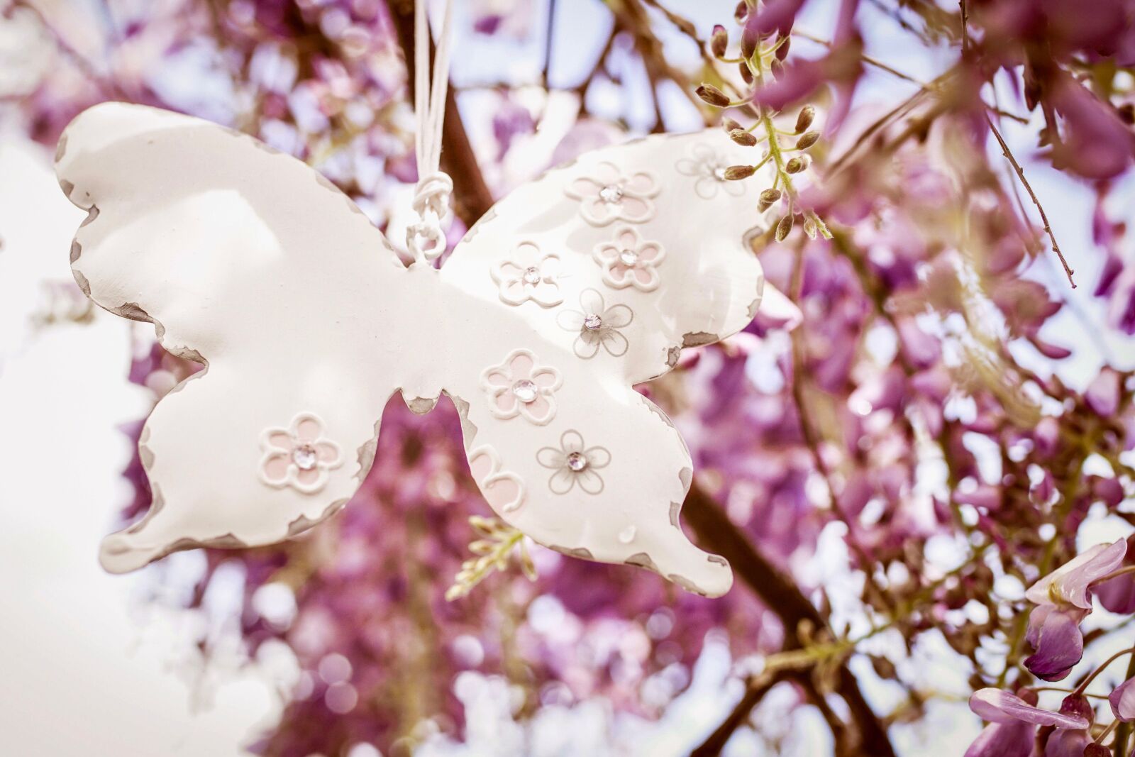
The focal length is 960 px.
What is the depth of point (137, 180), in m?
0.152
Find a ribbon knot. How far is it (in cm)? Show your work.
Pixel: (429, 216)
Edge pixels: (420, 259), (437, 172)
Size in pixels = sqrt((437 - 420)^2 + (259 - 172)^2) = 89 px
True size: about 1.5 cm
Depth = focal length * true size / size in pixels = 960 * 1.5 / 89 = 16.2 cm
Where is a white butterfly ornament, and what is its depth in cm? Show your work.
Pixel: (408, 330)
Edge pixels: (79, 285), (743, 325)
Size in pixels = sqrt((743 - 79)^2 + (325 - 285)^2) = 665 px
True size: about 10.5 cm
Depth = focal length * true size / size in pixels = 960 * 10.5 / 665 = 15.2 cm
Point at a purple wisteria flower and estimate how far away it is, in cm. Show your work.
Pixel: (1066, 609)
Edge pixels: (1034, 675), (1099, 544)
Size in pixels = sqrt((1099 - 1034)^2 + (675 - 544)^2) = 146 px
True size: about 2.4 cm
Depth = focal length * true size / size in pixels = 960 * 2.4 / 146 = 15.8 cm
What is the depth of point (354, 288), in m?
0.153
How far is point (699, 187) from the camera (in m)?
0.169
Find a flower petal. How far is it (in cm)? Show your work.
Pixel: (1019, 711)
Edge pixels: (970, 699), (1087, 726)
Size in pixels = sqrt((1087 - 970)^2 + (726 - 699)^2) = 120 px
True size: about 2.0 cm
Depth = focal length * true size / size in pixels = 960 * 2.0 / 120 = 16.0 cm
